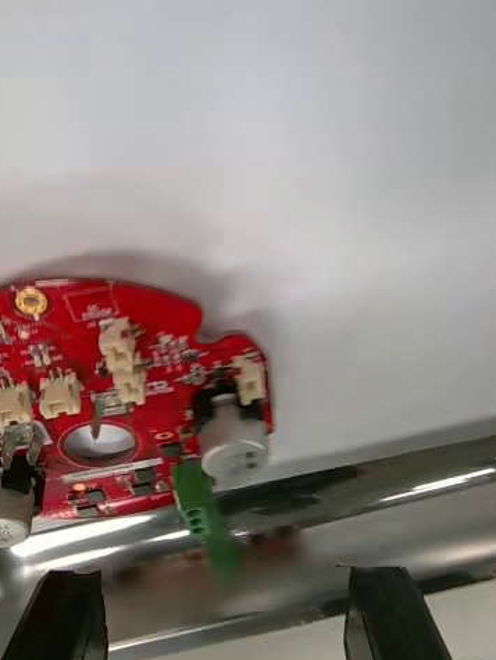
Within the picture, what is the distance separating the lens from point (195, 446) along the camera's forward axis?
14.6 cm

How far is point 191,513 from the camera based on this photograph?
0.475ft

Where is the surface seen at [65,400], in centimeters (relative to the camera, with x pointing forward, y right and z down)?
(11.8, -4.0, 1.6)

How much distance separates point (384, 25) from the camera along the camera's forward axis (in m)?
0.102

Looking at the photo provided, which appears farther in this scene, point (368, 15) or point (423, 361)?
point (423, 361)

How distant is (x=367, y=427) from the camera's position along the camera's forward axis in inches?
6.22

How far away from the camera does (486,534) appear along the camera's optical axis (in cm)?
15.3

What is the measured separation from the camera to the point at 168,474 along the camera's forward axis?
0.153m

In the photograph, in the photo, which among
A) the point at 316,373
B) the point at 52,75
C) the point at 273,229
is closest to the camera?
the point at 52,75

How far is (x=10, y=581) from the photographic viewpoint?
0.528ft

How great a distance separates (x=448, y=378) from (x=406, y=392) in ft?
0.039

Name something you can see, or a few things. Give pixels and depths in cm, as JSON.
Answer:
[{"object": "round red circuit board", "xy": [92, 385], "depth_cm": 12.3}]

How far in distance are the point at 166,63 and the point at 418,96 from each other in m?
0.050

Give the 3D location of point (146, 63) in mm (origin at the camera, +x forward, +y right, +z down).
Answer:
(100, -19, -49)

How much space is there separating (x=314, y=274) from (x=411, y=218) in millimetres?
25

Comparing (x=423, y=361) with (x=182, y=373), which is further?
(x=423, y=361)

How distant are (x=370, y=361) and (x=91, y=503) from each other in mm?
89

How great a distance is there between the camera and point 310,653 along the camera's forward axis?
0.231 metres
